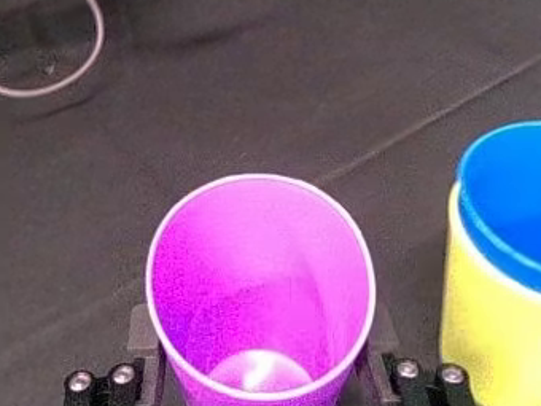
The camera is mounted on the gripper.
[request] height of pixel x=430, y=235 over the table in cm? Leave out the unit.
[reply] 0.0
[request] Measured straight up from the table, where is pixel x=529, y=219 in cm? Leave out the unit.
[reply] 5.5
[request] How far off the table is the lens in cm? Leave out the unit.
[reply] 23.1
